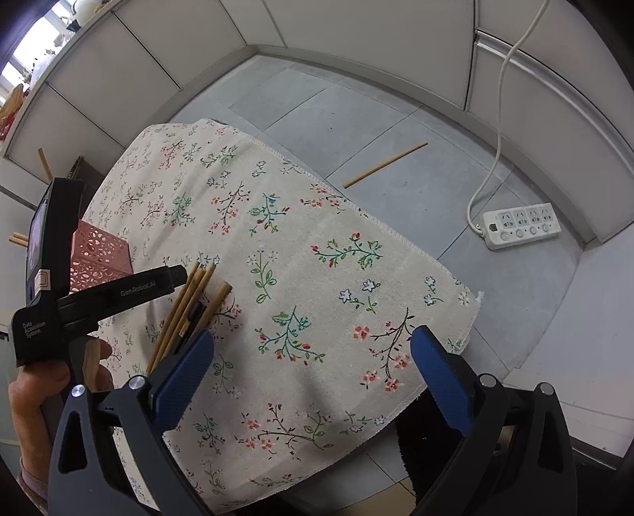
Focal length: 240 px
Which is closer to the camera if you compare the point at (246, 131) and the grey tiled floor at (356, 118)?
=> the grey tiled floor at (356, 118)
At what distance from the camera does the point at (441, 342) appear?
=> 14.7 centimeters
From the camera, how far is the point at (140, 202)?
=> 31.0 centimeters
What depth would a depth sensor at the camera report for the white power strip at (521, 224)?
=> 34.5 centimeters
